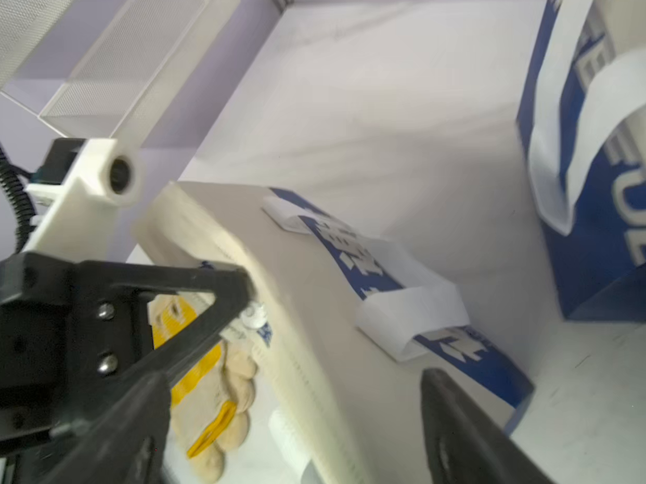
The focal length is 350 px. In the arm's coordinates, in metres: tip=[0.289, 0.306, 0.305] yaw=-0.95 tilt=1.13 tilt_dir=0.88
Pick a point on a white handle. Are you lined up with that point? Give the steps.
White handle: at (637, 83)
Where the gripper would land if lowered vertically: (371, 409)
Error right in the picture: about 0.133 m
Error up in the picture: about 0.109 m
Picture right, in the arm's axes = (cos(yaw), sin(yaw)) = (cos(-0.95), sin(-0.95)) = (0.582, -0.813)
Picture up, in the arm's axes = (-sin(yaw), cos(yaw)) = (0.813, 0.582)
Move = error right * picture right + error up * picture up = 0.133 * (0.582, -0.813) + 0.109 * (0.813, 0.582) = (0.166, -0.045) m
Goal = tip + move = (0.289, 0.306) + (0.166, -0.045) = (0.455, 0.261) m
Distance to move = sqrt(0.166^2 + (-0.045)^2) = 0.172 m
Lined up (within 0.02 m)? 0.172 >= 0.02, so no
